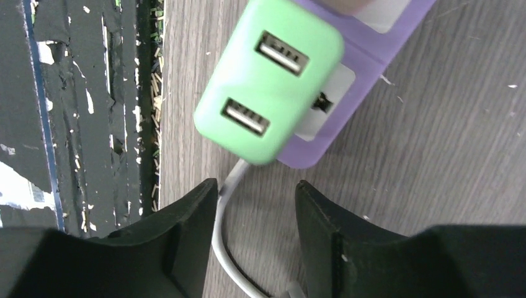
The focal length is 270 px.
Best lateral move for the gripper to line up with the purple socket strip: right.
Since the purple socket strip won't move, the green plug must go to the right in the image to meet it.
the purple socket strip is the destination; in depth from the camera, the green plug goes farther
